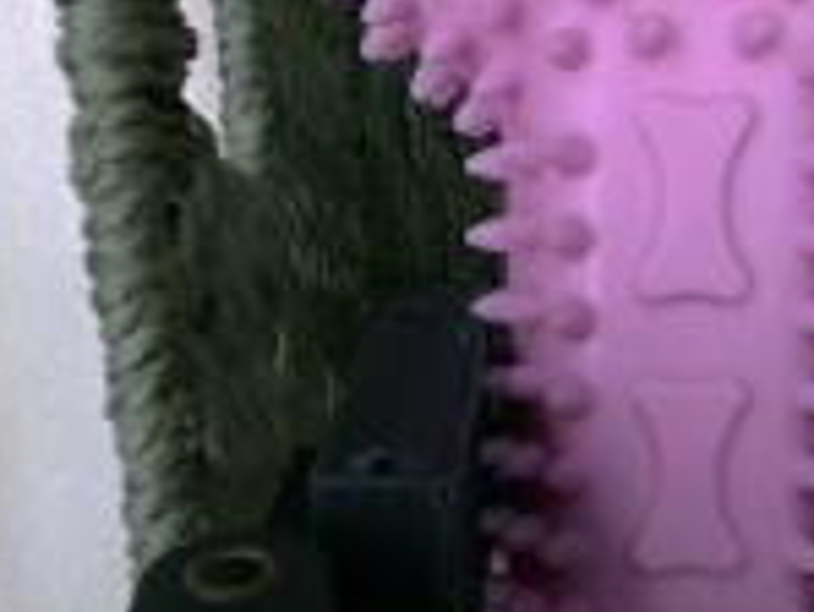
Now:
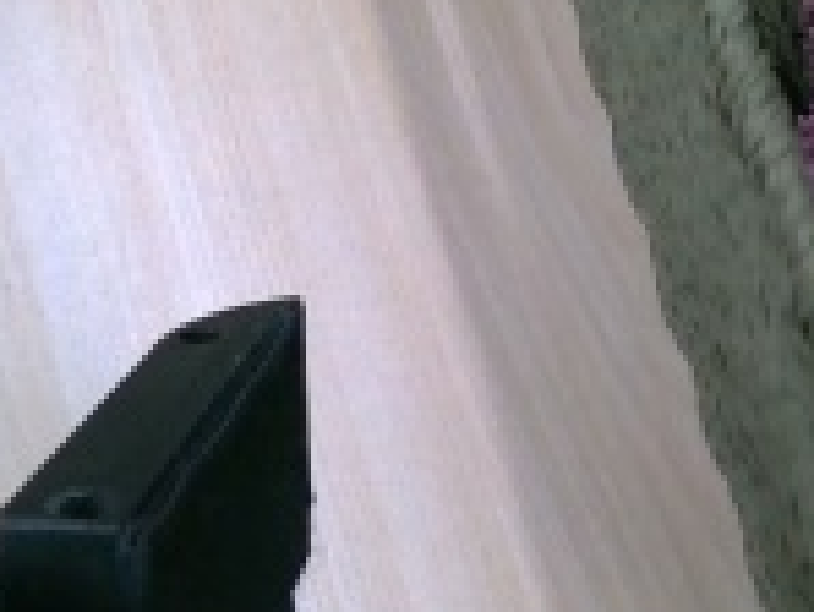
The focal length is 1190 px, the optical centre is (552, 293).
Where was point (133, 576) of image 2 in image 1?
on the gripper
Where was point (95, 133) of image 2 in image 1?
out of view
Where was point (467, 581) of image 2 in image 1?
out of view
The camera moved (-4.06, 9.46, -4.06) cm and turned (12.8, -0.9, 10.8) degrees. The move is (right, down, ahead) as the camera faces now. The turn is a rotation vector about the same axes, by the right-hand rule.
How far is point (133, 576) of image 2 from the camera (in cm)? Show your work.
In image 1: it moves with the camera, so can't triangulate
Depth ~ 6.7 cm
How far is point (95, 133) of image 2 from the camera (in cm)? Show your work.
In image 1: out of view, so can't triangulate
Depth ~ 26.4 cm
